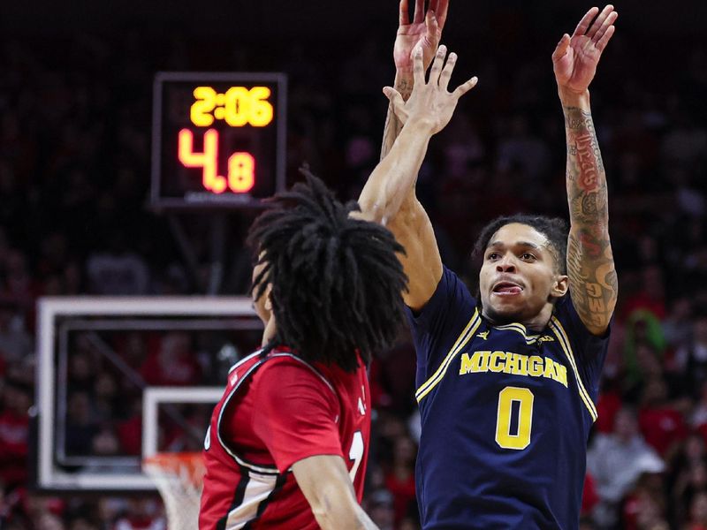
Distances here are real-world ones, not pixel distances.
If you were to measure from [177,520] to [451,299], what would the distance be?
3599 mm

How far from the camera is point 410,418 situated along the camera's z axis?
17.4 metres

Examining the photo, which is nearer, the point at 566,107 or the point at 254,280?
the point at 254,280

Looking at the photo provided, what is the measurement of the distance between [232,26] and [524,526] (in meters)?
20.2

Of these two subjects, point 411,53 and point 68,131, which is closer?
point 411,53

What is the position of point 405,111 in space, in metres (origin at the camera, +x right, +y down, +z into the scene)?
(0.15, -0.44, 6.36)

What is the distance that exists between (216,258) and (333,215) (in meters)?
8.72

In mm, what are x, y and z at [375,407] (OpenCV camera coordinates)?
(166, 1092, 16894)

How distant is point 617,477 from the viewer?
1621 cm

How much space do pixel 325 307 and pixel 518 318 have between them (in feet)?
5.85

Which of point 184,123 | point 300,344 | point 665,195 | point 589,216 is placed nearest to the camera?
point 300,344

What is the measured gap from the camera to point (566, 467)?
6238mm

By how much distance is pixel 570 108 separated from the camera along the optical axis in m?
6.89

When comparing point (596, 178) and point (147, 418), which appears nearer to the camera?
point (596, 178)

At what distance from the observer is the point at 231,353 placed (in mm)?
13594

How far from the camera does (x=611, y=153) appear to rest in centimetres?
2213

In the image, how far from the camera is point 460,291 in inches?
266

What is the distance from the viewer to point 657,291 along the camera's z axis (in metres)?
18.9

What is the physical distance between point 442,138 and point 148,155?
307cm

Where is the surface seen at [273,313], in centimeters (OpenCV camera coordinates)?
(-18, 11, 509)

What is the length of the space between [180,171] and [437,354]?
21.0 feet

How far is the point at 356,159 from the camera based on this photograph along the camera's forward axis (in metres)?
22.3

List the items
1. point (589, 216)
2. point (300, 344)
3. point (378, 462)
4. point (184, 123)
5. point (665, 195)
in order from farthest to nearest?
point (665, 195)
point (378, 462)
point (184, 123)
point (589, 216)
point (300, 344)
